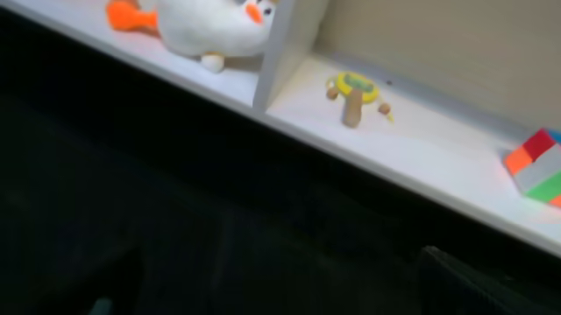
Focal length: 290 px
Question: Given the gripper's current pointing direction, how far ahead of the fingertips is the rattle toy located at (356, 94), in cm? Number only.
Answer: 23.3

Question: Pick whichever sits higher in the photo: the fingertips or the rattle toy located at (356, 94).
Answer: the rattle toy located at (356, 94)

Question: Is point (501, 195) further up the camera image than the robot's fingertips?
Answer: yes

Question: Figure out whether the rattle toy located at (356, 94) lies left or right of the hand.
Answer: right

